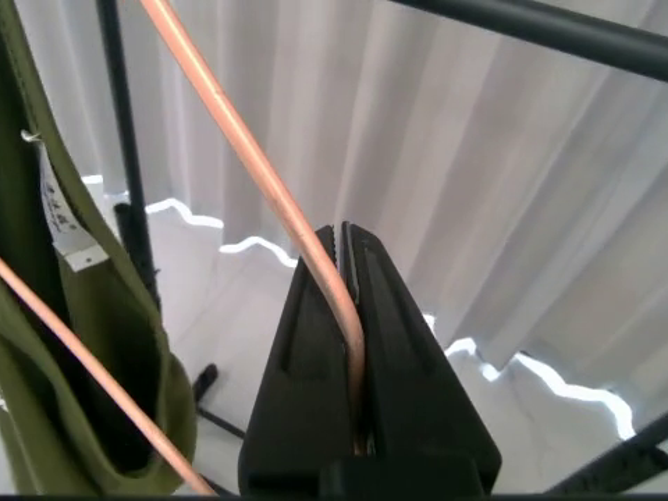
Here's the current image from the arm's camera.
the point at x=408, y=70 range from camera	106.5 cm
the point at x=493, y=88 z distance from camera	101.7 cm
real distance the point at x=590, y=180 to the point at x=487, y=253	31.4 cm
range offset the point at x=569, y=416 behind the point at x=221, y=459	26.9 cm
